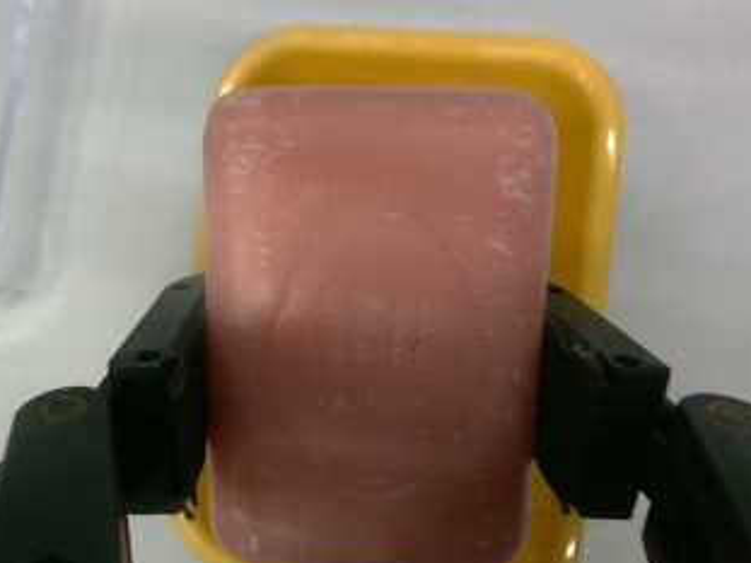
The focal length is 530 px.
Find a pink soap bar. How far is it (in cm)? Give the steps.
Position in the image: (377, 315)
Opposite edges: (208, 329), (542, 329)
Size in pixels = 542 − 208 = 334 px
Real size ≈ 4.5 cm
Depth = focal length × real size ÷ size in pixels = 530 × 4.5 ÷ 334 = 7.1 cm
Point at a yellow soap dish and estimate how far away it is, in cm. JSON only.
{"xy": [595, 134], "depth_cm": 11.3}
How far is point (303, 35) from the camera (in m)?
0.122
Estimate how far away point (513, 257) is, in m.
0.067
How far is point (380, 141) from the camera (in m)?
0.067
